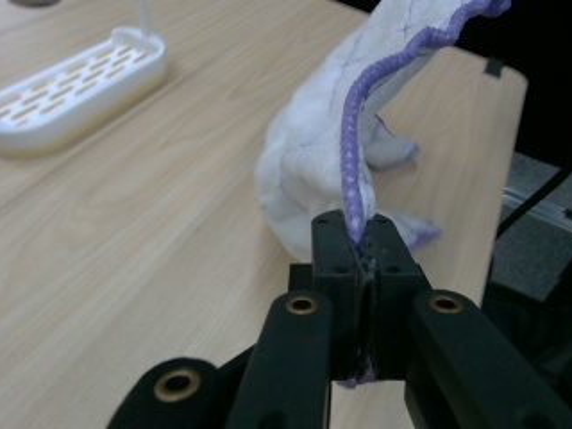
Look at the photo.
Nearer to camera: the point at (515, 111), or the rack near (56, 84)? Reply in plain English. Answer: the rack near (56, 84)
the point at (97, 145) further than 7 inches from cam
True or false? Answer: True
How far away from the viewer does the point at (206, 58) sit? Reply in plain English. Answer: It's 15.6 inches away.
Could you estimate how far the point at (535, 410) is from the camera? Reply in plain English. Answer: Maybe 1.8 inches.
